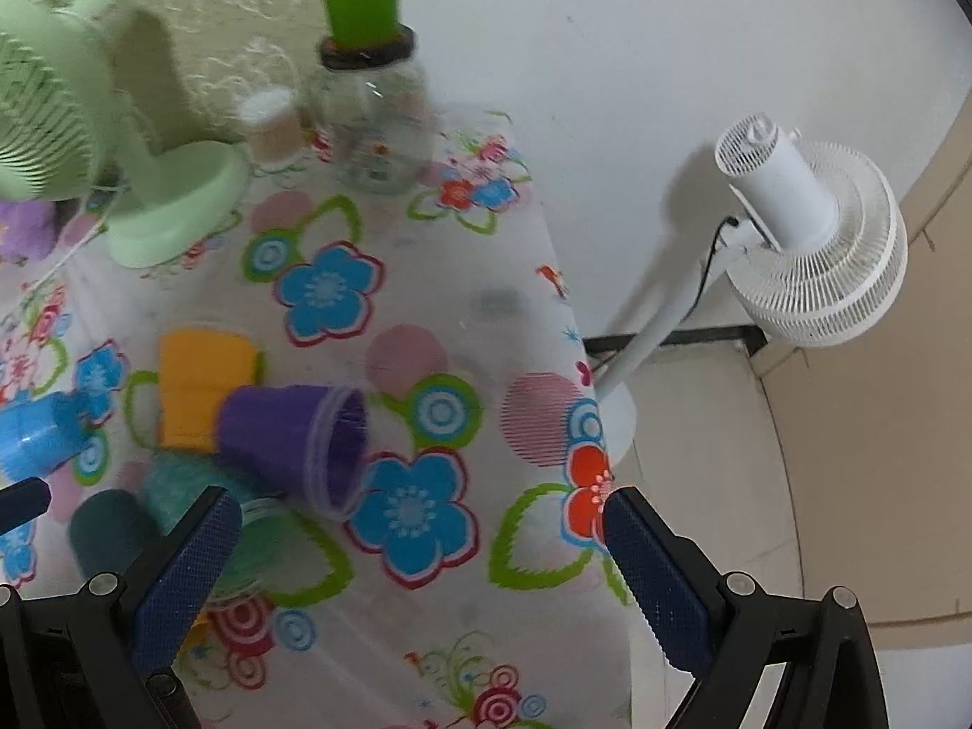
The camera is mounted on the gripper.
the purple cup physical width	56mm
the purple cup distance from viewpoint	200mm
